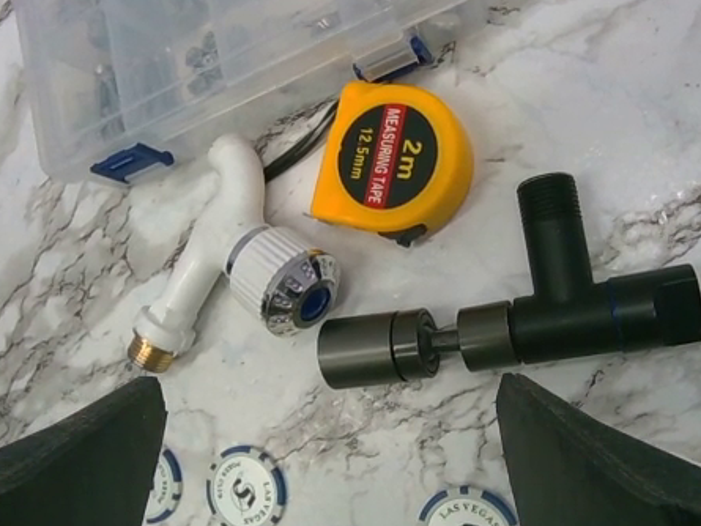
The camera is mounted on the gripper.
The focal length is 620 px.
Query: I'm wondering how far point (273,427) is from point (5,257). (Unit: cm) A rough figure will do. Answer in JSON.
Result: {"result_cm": 19}
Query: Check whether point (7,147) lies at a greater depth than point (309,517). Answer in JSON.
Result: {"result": true}
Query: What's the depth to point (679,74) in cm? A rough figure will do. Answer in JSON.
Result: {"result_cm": 22}
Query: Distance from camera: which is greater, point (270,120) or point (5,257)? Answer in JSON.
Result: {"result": "point (5,257)"}
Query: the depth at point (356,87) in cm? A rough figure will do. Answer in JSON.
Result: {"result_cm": 25}
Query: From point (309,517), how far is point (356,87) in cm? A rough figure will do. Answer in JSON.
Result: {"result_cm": 18}
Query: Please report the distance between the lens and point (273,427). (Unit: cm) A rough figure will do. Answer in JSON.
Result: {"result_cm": 27}
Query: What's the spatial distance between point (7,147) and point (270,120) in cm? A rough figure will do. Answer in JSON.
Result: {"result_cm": 18}
